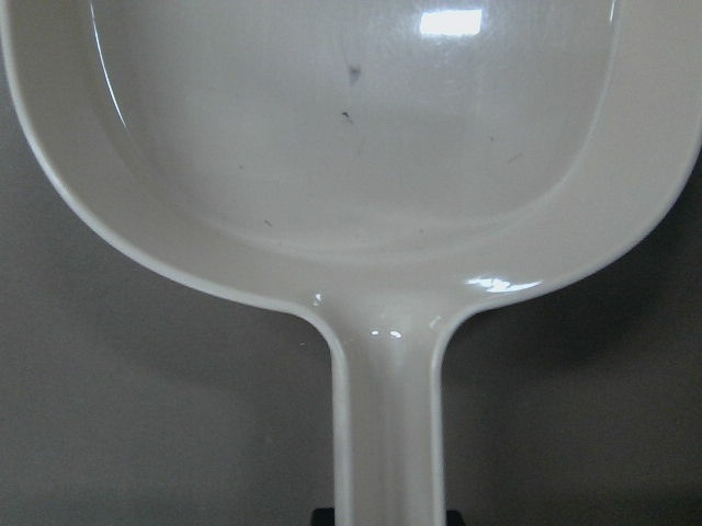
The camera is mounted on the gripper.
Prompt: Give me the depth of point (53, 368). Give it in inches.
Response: 8.1 in

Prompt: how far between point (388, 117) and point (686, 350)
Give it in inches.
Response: 6.4 in

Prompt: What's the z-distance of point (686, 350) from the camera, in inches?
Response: 8.6 in

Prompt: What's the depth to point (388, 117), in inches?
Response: 7.8 in

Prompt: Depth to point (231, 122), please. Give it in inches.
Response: 7.7 in

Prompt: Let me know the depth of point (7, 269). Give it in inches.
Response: 8.0 in

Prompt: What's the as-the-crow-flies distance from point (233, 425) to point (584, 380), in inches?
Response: 5.8 in

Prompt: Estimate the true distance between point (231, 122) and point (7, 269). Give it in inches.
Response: 4.2 in

